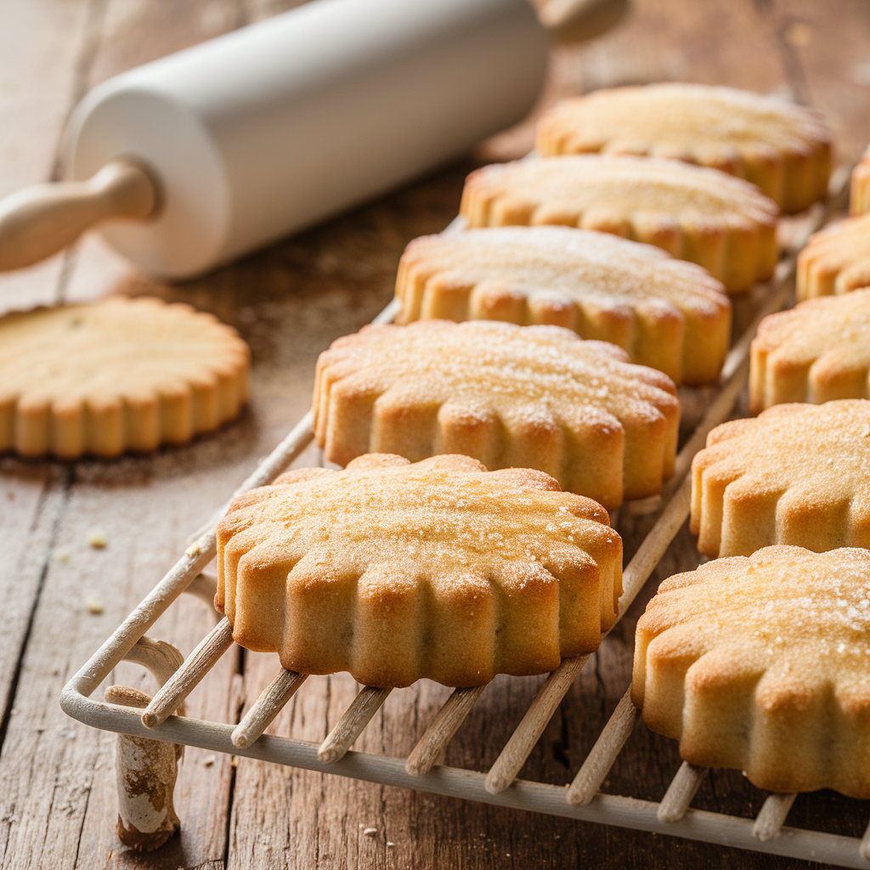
Give me the width of the wooden cooling rack leg at column 144, row 782, please. A rough figure will do.
0.01 m

Give me a length estimate for the wooden cooling rack leg at column 144, row 782. A rough figure will do.
0.03 m

If you measured the shortbread biscuit at column 417, row 572 with a tape, what would you get along its longest side? A rough figure will do.
0.06 m

Find the distance between the shortbread biscuit at column 417, row 572 and the camera. A rough figure will do.
0.29 m

